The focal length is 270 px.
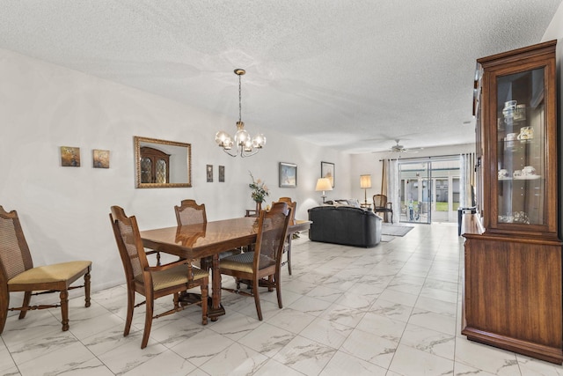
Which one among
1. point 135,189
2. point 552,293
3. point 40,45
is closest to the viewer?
point 552,293

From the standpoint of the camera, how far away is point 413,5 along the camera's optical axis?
194 cm

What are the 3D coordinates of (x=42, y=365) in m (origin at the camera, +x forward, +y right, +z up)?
(1.80, -1.61, -1.20)

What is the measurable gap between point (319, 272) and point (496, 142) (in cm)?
255

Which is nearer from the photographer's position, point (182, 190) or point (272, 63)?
point (272, 63)

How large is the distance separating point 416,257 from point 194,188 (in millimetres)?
3825

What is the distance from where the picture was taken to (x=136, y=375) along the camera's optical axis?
1.69 meters

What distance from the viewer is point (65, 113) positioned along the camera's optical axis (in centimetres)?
291

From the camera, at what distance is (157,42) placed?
2.39 metres

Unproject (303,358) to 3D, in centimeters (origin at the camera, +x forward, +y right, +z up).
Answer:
(185, 16, -118)

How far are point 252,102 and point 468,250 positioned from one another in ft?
10.8

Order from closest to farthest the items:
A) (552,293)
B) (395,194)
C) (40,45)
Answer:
(552,293) < (40,45) < (395,194)

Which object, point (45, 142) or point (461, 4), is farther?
point (45, 142)

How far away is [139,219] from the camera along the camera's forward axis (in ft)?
11.7

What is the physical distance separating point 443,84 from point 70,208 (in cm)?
470

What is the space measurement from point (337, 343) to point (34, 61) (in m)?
3.87

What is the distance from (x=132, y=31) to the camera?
2.22 meters

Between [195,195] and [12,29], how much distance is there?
265cm

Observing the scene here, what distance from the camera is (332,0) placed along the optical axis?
187 cm

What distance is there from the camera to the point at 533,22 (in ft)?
7.09

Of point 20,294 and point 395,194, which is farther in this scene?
point 395,194

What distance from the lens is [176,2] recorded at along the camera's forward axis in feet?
6.15

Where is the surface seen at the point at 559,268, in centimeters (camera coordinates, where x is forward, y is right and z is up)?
(177, 185, -53)
